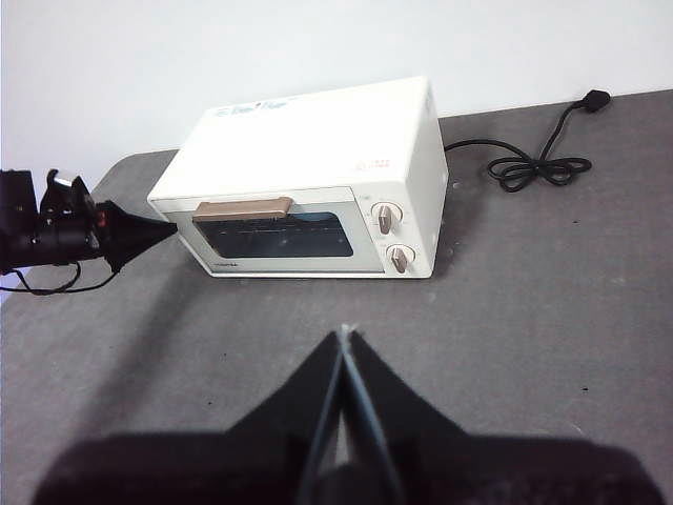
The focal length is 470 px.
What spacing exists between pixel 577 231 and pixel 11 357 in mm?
920

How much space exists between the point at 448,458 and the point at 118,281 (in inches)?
35.51

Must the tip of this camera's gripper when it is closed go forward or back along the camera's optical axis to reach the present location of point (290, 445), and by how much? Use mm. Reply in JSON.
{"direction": "back", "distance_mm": 74}

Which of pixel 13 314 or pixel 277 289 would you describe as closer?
pixel 277 289

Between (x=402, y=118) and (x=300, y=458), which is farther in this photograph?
(x=402, y=118)

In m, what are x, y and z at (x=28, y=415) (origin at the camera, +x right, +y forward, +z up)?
(-0.472, 0.709, -0.245)

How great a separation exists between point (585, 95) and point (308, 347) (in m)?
0.64

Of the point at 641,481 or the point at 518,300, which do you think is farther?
the point at 518,300

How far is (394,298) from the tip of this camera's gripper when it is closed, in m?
0.54

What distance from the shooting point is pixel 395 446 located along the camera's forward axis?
0.07 m

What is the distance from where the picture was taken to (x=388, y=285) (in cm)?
68.2

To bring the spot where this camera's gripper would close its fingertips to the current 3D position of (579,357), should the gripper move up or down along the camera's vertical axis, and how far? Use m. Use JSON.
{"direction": "down", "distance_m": 0.095}

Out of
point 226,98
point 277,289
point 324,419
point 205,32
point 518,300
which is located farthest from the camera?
point 226,98

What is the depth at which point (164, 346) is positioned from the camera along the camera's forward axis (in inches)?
28.40

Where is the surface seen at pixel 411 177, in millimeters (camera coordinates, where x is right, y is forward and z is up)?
(76, 538, 84)

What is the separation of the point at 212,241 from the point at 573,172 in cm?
54.2

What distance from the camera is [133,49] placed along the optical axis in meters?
0.92

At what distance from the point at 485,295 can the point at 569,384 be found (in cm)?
14.9

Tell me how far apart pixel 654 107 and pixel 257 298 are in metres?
0.71

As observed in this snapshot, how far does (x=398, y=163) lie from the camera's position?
52.4 centimetres

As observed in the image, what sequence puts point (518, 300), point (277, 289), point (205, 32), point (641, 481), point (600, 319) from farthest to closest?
point (205, 32)
point (277, 289)
point (518, 300)
point (600, 319)
point (641, 481)

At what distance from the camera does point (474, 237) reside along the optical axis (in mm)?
698

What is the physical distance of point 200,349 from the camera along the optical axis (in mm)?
698

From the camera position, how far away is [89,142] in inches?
45.01

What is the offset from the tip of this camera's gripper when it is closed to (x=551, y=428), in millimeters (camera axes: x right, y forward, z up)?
(217, 366, -161)

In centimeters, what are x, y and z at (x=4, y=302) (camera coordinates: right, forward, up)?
(-65.4, 91.4, -9.9)

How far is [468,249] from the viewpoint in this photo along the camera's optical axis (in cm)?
68.5
